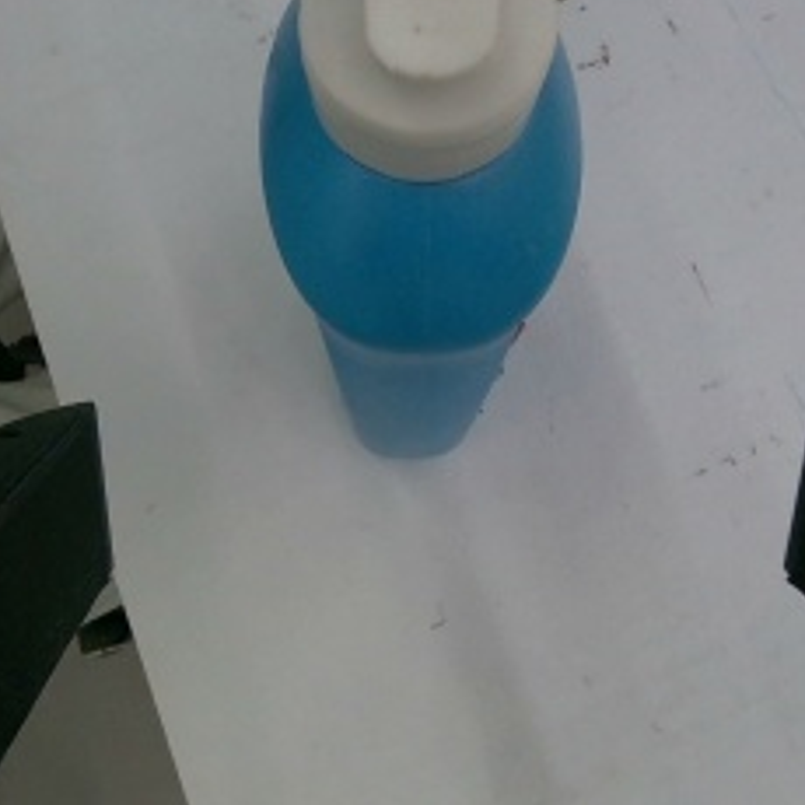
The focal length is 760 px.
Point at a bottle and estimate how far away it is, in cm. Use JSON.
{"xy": [421, 162], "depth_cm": 10.0}
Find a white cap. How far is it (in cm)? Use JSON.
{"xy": [425, 43], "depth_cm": 8.4}
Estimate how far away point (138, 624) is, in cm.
26.6
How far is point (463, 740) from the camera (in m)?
0.256
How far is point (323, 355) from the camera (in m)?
0.282
